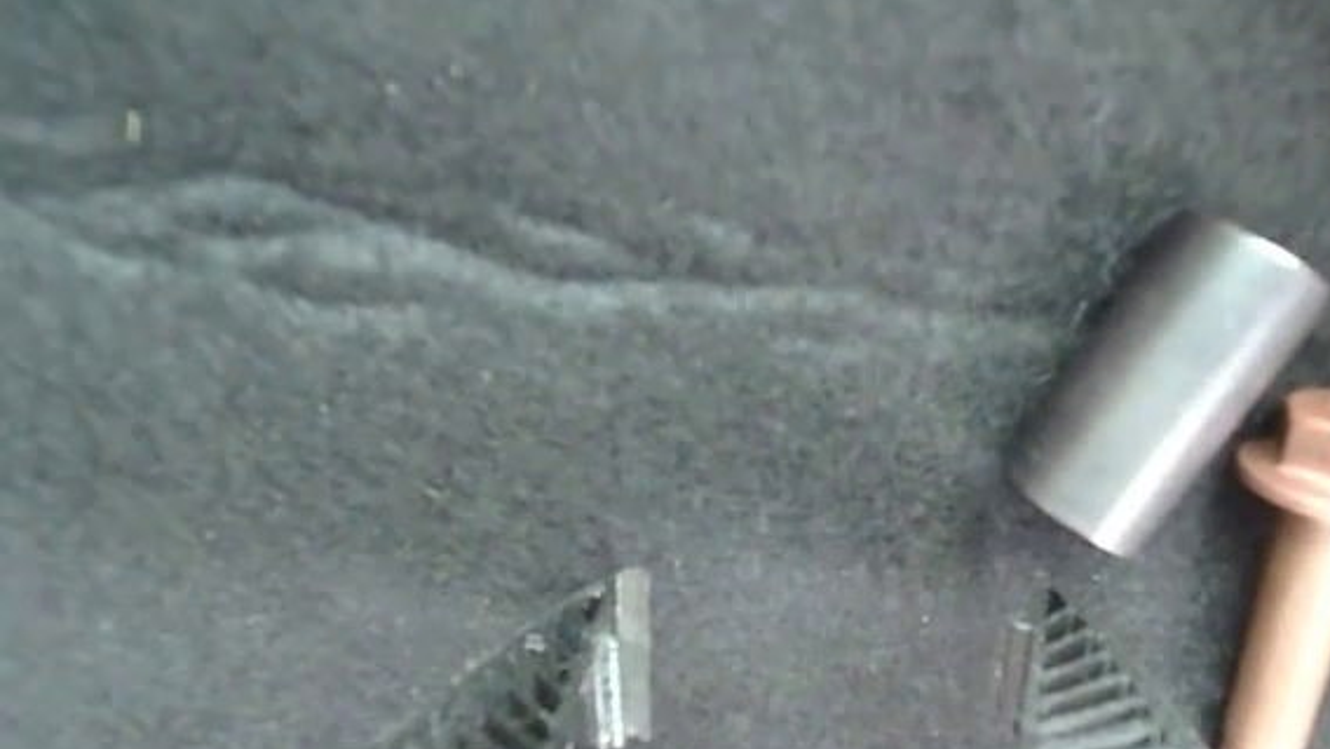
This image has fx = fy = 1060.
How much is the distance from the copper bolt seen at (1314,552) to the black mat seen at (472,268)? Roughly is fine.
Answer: 0.11 meters
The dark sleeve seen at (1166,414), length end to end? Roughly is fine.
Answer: 0.04 meters
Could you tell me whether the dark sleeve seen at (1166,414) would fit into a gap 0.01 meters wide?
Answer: no
